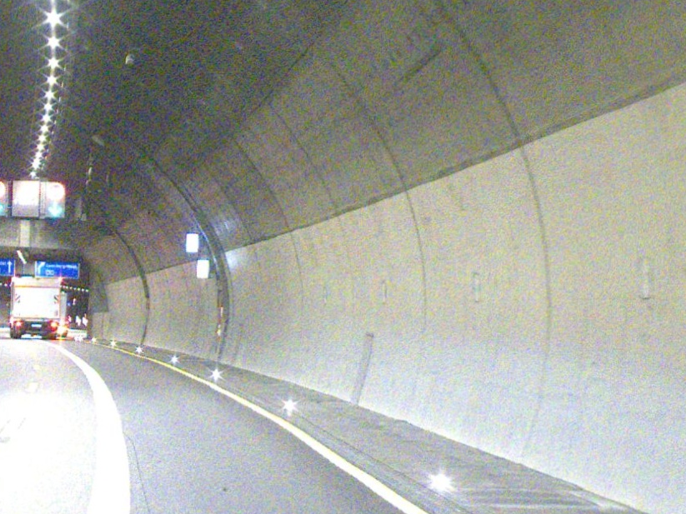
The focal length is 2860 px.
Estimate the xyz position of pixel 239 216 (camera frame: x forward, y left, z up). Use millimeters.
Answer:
(75247, 2711, 1070)

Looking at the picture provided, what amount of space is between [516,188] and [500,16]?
420 cm

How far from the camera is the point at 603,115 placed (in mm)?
23405

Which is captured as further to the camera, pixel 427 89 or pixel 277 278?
pixel 277 278

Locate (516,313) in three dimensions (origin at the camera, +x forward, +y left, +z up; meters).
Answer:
(30.63, -1.85, -0.60)

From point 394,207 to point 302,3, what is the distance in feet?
18.5

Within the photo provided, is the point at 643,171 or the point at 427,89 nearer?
the point at 643,171

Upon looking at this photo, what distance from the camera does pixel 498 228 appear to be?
103ft

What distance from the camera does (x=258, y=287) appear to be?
76440 mm

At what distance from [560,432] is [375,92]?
37.8 feet

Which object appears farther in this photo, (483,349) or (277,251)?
(277,251)

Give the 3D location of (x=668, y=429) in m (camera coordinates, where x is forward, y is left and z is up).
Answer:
(21.33, -2.42, -1.28)

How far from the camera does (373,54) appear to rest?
3517 centimetres

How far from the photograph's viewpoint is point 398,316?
1703 inches

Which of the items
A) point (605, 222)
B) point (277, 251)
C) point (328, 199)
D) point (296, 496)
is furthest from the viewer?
point (277, 251)

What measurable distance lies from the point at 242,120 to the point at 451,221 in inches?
834

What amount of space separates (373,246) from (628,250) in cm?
2259

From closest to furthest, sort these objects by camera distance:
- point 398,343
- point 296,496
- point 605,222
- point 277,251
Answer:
point 296,496 < point 605,222 < point 398,343 < point 277,251

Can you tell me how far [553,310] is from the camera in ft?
92.4

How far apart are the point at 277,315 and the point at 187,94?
26.4 feet

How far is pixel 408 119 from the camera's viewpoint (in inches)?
1410

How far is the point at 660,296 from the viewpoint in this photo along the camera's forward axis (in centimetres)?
2246

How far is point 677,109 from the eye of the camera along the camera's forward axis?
20.4 metres
